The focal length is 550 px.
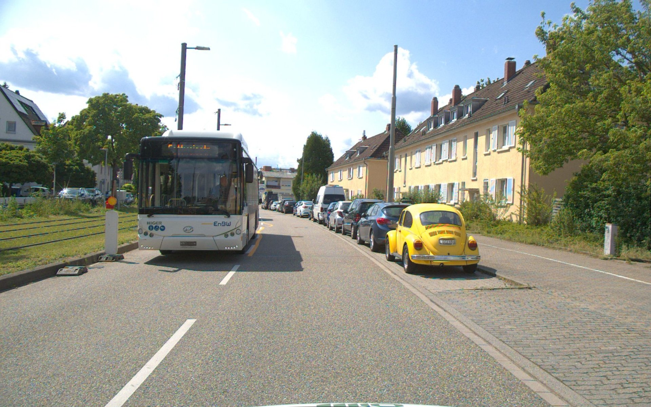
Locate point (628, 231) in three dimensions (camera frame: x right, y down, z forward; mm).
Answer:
(10060, 1004, 18527)

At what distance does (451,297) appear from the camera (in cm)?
904

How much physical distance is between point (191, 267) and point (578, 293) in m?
8.17

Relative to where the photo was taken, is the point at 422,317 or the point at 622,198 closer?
the point at 422,317

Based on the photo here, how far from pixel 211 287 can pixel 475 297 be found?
15.2 feet

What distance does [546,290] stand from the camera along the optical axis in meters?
9.43

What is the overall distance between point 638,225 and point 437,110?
118 feet

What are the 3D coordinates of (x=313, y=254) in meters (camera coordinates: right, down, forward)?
(-0.50, 1.50, 15.85)

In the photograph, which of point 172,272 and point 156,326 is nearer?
point 156,326

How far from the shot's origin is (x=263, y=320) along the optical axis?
7.12 m

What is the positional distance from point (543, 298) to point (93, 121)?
5055 cm

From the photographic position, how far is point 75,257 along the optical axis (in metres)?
13.1

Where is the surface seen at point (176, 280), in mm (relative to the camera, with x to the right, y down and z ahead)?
(-3020, 1497, 10741)

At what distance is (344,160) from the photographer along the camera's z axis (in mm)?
78167

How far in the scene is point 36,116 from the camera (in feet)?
240

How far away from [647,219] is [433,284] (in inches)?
443

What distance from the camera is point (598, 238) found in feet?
59.1

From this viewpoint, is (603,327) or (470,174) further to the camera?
(470,174)

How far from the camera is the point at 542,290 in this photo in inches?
374

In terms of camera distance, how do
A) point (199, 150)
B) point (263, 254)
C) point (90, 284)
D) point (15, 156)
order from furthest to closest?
point (15, 156), point (263, 254), point (199, 150), point (90, 284)

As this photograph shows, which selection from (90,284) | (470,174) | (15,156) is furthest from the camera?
(15,156)

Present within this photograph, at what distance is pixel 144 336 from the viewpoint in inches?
247

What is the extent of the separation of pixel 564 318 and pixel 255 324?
13.4ft
